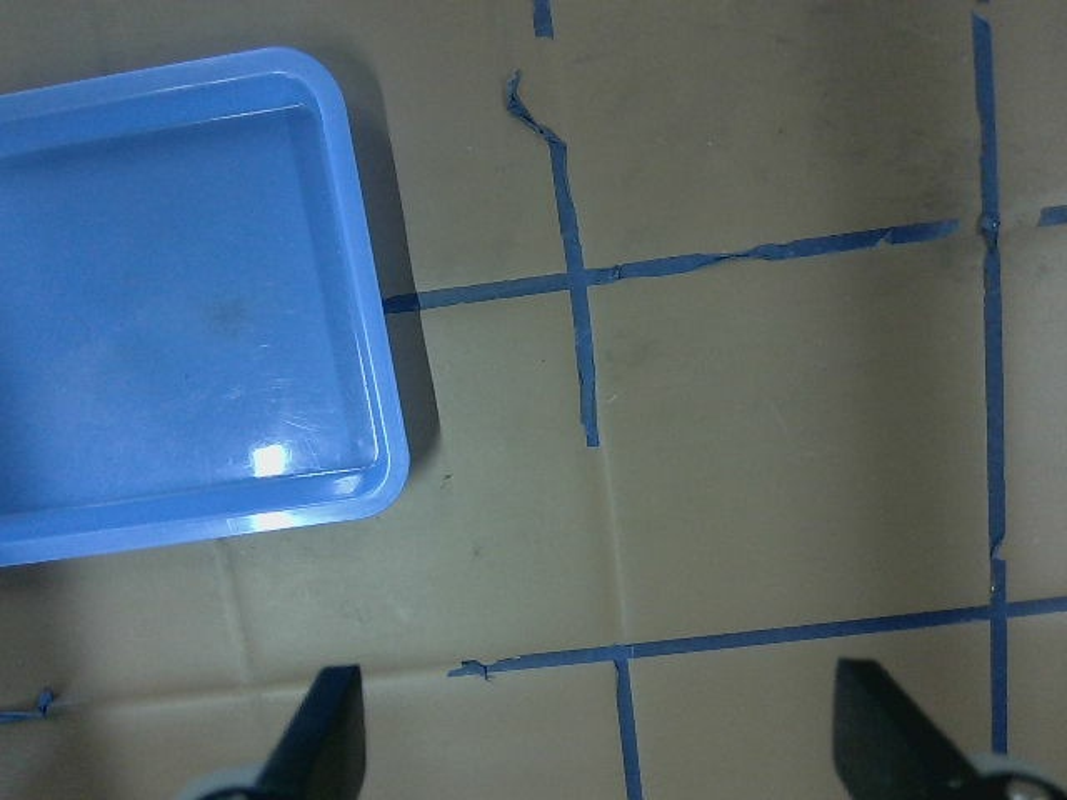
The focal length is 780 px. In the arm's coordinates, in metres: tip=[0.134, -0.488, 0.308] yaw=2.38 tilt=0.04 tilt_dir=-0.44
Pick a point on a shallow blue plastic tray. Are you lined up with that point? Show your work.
Shallow blue plastic tray: at (197, 387)
Where the gripper would land: (578, 430)
Gap right in the picture ≈ -0.233 m
Gap up in the picture ≈ 0.030 m
Picture right, in the arm's axes = (cos(yaw), sin(yaw)) = (cos(2.38), sin(2.38)) = (-0.724, 0.690)
Picture up, in the arm's axes = (-sin(yaw), cos(yaw)) = (-0.690, -0.724)
Move = gap right × picture right + gap up × picture up = -0.233 × (-0.724, 0.690) + 0.030 × (-0.690, -0.724) = (0.148, -0.182) m
Goal = tip + move = (0.134, -0.488) + (0.148, -0.182) = (0.282, -0.670) m
Distance to move = √(0.148² + (-0.182)²) = 0.235 m
Lined up (within 0.02 m)? 0.235 ≥ 0.02, so no
